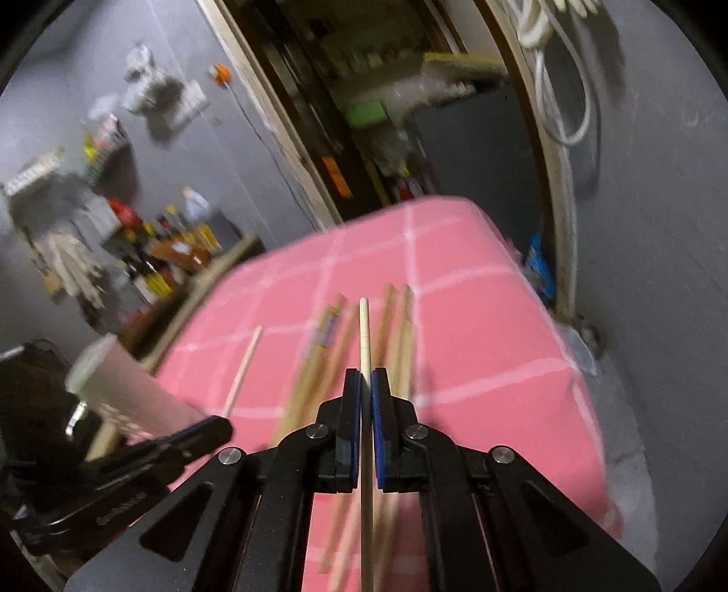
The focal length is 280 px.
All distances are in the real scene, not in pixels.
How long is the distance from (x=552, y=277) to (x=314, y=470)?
114.7cm

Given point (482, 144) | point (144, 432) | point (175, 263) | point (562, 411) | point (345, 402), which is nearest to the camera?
point (345, 402)

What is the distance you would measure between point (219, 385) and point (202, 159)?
762 mm

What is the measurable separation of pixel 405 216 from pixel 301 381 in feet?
0.87

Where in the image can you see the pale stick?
[364, 337]

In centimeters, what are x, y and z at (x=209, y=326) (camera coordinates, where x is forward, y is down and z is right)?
(37.2, 3.3, -22.5)

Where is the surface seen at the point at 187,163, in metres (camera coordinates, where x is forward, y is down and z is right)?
(0.689, -0.452, -0.560)

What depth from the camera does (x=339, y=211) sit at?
2.781 feet

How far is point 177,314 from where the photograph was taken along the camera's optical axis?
55.9cm

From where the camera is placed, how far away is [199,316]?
0.42 meters

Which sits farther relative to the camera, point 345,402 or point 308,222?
point 308,222

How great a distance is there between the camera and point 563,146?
1.719ft

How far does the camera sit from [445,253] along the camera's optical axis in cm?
26.6

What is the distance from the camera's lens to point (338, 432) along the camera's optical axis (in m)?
0.08

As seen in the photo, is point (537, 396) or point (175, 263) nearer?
point (537, 396)

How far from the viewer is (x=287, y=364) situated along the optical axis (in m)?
0.25

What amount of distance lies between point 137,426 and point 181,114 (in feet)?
2.88

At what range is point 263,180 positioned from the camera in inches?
28.53
